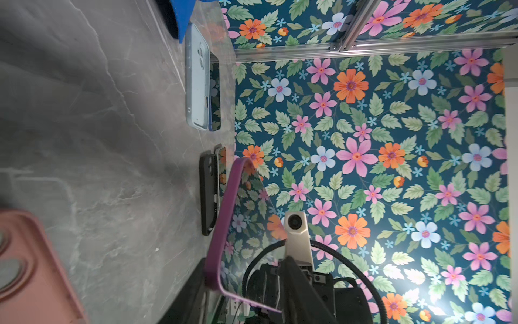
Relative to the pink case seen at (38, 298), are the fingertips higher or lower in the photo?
higher
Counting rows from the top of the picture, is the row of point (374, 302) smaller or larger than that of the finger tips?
larger
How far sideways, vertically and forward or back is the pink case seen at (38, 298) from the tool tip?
left 12.0cm / down 2.3cm / back 0.0cm
